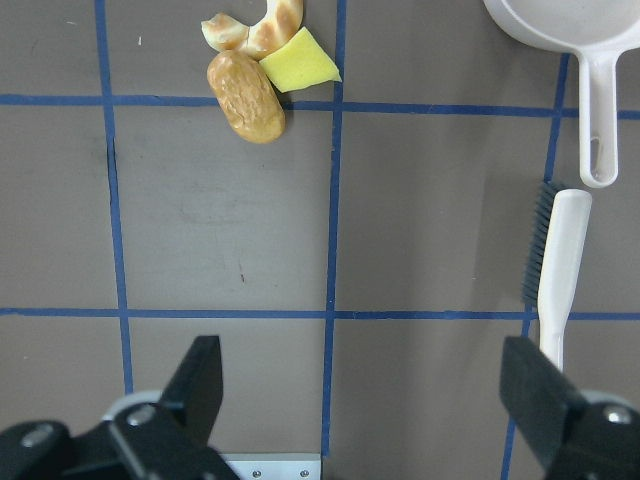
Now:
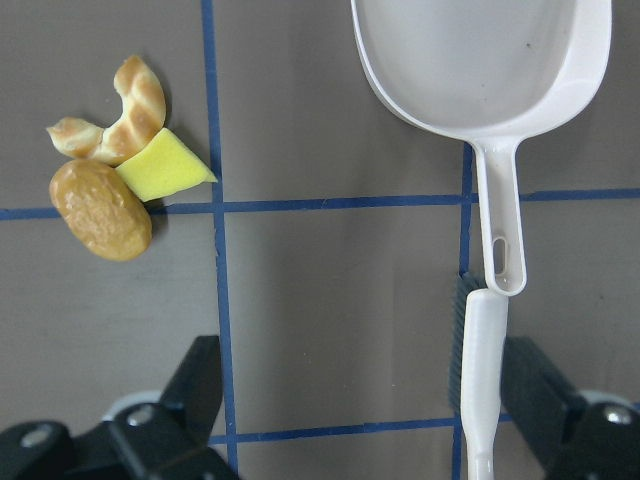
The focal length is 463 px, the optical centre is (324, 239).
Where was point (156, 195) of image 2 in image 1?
[293, 87]
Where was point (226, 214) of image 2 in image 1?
[344, 113]
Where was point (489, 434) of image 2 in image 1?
[562, 318]
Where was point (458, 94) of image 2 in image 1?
[560, 16]
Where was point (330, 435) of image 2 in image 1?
[417, 315]
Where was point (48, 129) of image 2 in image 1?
[203, 23]
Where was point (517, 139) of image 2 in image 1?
[617, 51]
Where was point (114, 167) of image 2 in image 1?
[258, 60]
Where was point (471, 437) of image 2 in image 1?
[545, 320]
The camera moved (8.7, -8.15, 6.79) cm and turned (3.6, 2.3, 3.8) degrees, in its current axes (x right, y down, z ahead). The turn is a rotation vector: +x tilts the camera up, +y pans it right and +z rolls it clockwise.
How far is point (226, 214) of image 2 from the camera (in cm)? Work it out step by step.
Match in image 1: (344, 113)
Lens distortion: small
Corrected for the turn = (344, 113) rotated by (-3.6, -2.3, -3.8) degrees = (318, 143)
Shift in x = 318 - 226 = 92 px
Pixels from centre = 318 - 324 = -6 px
Depth = (focal length * move right - pixels from centre * move ahead) / shift = (463 * 8.7 - (-6) * 6.79) / 92 = (4028.1 - (-40.74)) / 92 = 4068.84 / 92 = 44.2 cm
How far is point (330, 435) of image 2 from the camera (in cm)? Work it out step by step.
Match in image 1: (417, 315)
Lens distortion: small
Corrected for the turn = (417, 315) rotated by (-3.6, -2.3, -3.8) degrees = (405, 339)
Shift in y = 339 - 435 = -96 px
Pixels from centre = 339 - 239 = 100 px
Depth = (focal length * move down - pixels from centre * move ahead) / shift = (463 * (-8.15) - 100 * 6.79) / (-96) = (-3773.45 - 679) / (-96) = -4452.45 / (-96) = 46.4 cm
